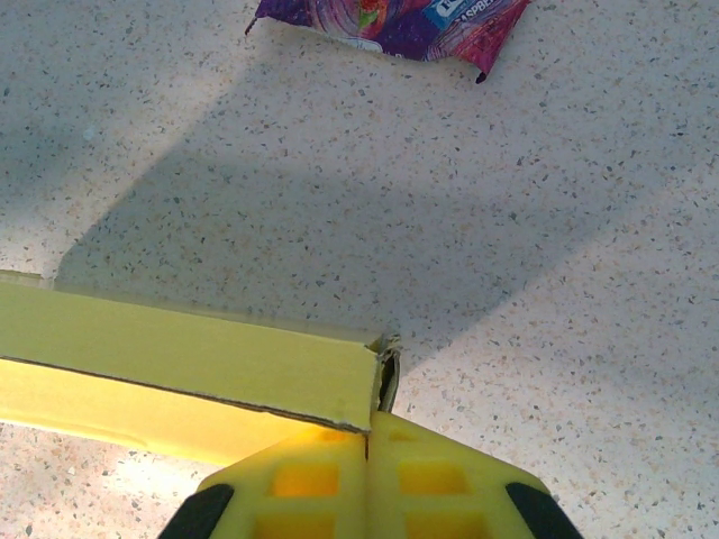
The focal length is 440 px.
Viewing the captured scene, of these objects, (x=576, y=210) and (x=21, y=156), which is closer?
(x=576, y=210)

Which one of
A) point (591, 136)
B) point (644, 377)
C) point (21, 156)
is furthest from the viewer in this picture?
point (21, 156)

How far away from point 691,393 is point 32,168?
1.269ft

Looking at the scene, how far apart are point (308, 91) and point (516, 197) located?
13.4 centimetres

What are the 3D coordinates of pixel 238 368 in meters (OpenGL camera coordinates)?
(-0.028, -0.022, -0.100)

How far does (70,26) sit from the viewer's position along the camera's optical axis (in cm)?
27.6

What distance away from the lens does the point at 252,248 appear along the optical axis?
0.245m

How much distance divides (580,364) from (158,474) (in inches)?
8.91

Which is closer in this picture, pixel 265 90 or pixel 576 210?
pixel 576 210

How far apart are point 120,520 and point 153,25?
0.945 ft

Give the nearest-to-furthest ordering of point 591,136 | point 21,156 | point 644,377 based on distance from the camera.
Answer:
point 644,377
point 591,136
point 21,156

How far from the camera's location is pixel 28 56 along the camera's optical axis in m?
0.275

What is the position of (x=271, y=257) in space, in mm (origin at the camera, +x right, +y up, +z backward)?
(-50, 9, -244)

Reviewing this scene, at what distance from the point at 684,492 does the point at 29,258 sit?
0.371m

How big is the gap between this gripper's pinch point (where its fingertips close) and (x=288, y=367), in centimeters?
2.3

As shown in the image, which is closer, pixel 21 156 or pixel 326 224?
pixel 326 224

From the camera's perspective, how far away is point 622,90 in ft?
0.799

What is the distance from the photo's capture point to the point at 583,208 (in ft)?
0.771

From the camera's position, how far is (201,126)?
10.19 inches

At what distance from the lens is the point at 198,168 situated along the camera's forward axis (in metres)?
0.255

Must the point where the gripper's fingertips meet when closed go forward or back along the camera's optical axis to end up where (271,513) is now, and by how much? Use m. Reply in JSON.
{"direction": "back", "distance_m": 0.034}

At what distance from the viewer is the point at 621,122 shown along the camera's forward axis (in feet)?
0.790

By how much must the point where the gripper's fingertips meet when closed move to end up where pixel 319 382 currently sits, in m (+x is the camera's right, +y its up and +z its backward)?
(-0.010, 0.011, -0.002)

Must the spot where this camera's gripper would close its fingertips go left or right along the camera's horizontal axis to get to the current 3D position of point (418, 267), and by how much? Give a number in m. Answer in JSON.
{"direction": "right", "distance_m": 0.029}

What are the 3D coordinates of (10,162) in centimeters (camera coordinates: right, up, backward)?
(-21.3, 6.8, -26.4)

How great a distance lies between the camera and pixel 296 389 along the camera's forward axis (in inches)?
3.73

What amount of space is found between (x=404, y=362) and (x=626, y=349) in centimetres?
11.3
